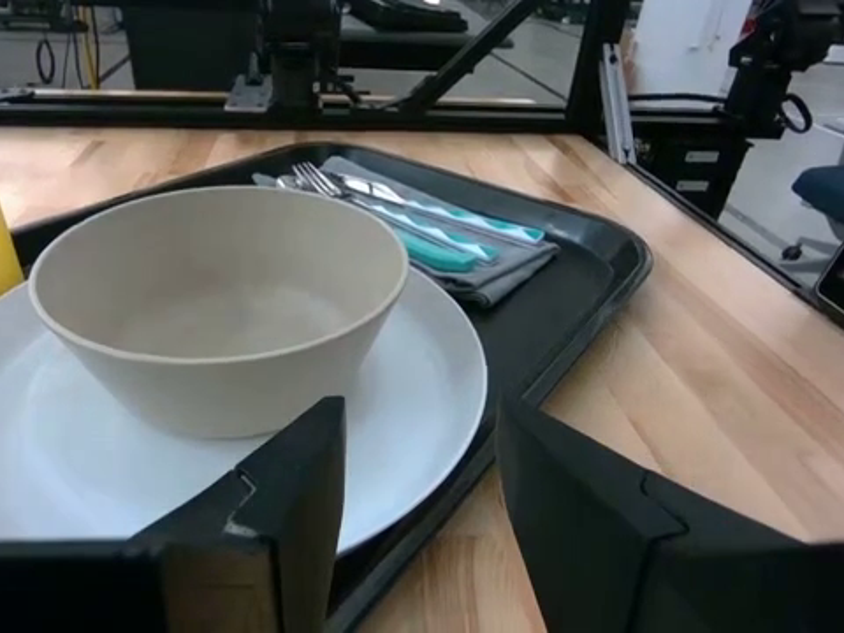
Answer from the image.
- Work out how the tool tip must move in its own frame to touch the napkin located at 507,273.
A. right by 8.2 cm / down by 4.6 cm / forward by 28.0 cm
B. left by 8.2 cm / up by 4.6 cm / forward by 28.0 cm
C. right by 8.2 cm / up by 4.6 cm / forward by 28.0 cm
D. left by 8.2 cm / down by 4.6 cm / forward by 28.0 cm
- A
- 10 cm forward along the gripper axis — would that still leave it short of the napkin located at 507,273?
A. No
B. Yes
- B
